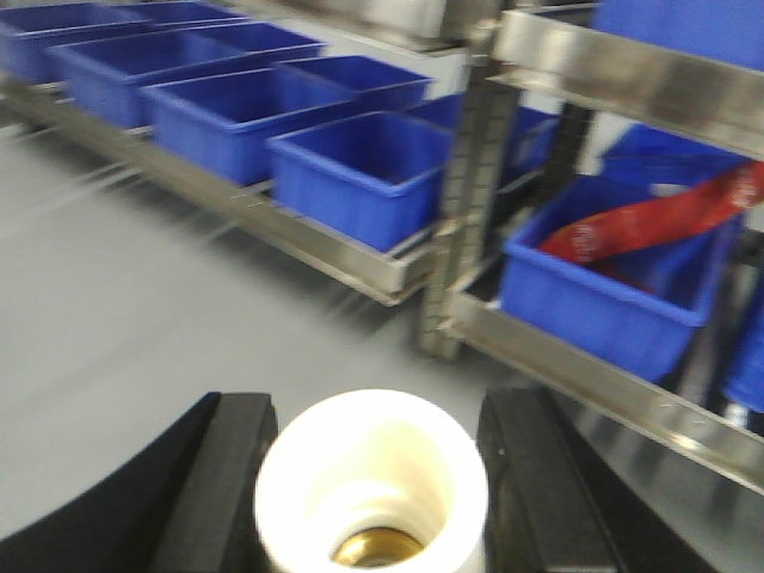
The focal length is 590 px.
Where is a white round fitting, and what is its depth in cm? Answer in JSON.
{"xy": [373, 460], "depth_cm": 11.7}
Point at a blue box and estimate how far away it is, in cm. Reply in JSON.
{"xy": [362, 191], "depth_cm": 119.1}
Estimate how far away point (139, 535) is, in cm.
7.6
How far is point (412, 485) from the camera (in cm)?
11.5
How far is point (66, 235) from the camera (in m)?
1.792
